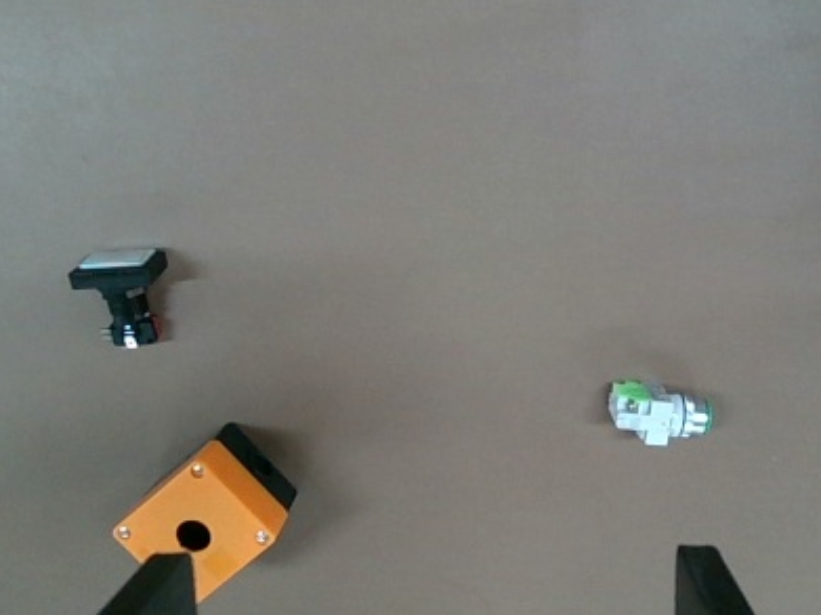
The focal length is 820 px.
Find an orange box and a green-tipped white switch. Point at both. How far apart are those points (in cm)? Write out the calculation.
Orange box: at (202, 517), depth ≈ 49.8 cm
Green-tipped white switch: at (656, 412), depth ≈ 51.7 cm
Difference in the image plane ≈ 28.9 cm
Depth difference = 51.7 - 49.8 = 1.9 cm
Distance = √(difference in the image plane² + depth difference²) = √(28.9² + 1.9²) = 29.0 cm
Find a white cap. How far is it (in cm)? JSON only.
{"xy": [120, 259], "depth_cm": 50.9}
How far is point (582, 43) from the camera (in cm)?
50.4
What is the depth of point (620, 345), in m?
0.545
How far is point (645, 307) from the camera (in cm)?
54.0
